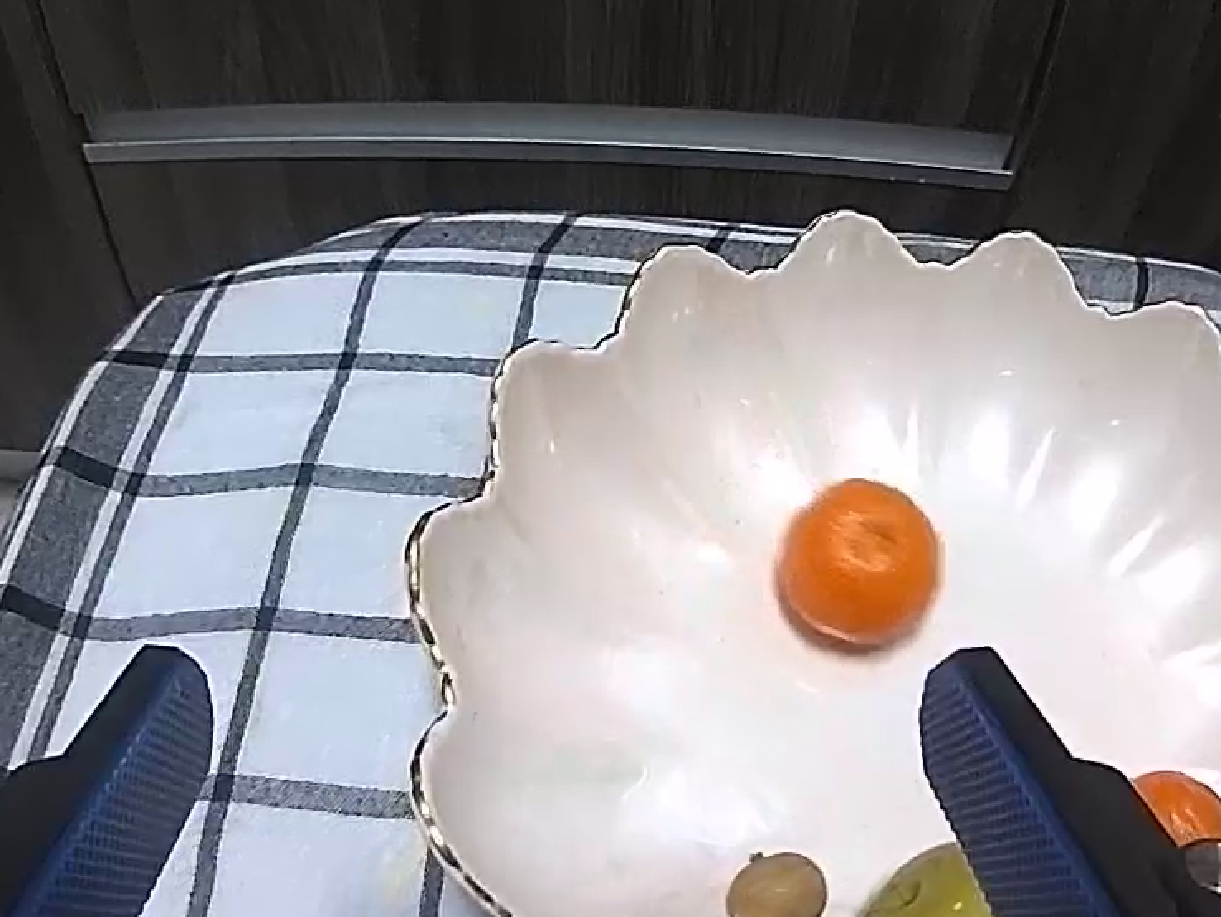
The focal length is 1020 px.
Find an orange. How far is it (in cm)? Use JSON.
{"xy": [856, 561], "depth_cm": 26.5}
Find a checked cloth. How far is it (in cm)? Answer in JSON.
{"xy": [248, 454], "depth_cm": 33.3}
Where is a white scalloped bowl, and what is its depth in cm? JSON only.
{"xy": [662, 719], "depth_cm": 26.7}
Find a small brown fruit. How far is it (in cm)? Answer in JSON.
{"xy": [778, 896], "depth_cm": 21.6}
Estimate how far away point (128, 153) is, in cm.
59.6
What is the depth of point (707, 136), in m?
0.570
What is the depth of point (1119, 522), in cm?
29.8
